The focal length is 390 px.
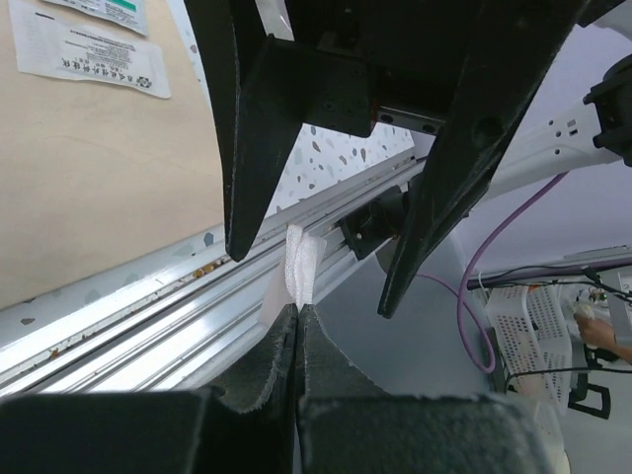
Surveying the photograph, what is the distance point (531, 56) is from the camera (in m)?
0.10

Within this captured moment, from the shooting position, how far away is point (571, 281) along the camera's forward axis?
0.76 m

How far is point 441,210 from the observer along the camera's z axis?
0.429 feet

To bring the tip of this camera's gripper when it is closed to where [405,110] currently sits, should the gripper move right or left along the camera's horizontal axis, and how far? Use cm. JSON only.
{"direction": "right", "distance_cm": 4.4}

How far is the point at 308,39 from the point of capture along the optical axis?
0.15m

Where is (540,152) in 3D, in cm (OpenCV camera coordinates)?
(23.9, -9.6, 41.8)

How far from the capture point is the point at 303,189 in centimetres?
53.1

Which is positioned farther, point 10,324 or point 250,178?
point 10,324

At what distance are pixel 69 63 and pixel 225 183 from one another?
0.28 m

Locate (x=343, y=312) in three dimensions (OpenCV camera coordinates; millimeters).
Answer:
(29, 100, 535)

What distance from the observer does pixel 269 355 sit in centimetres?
9.6

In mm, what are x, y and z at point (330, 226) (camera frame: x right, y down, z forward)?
(12, -20, 558)

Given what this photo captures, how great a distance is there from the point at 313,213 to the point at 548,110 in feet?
1.62

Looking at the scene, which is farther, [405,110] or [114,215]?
[114,215]

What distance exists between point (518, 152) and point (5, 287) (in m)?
0.50

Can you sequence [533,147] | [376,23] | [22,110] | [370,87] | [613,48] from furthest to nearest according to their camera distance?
[613,48] → [533,147] → [22,110] → [370,87] → [376,23]

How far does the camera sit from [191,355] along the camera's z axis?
0.36m

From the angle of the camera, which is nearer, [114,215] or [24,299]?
[24,299]

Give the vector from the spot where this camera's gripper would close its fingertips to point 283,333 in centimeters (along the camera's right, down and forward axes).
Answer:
(-0.3, 0.3, -3.4)

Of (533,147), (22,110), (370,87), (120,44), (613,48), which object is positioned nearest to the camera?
(370,87)

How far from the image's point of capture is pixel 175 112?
0.40m

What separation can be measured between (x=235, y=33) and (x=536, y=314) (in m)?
1.21

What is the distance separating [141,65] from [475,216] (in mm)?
714

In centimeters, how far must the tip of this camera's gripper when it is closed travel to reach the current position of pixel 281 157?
7.4

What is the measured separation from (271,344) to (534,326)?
3.995ft

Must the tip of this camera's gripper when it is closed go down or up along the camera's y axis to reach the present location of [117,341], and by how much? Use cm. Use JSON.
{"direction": "down", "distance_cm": 6.0}

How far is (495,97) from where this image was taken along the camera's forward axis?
4.14 inches
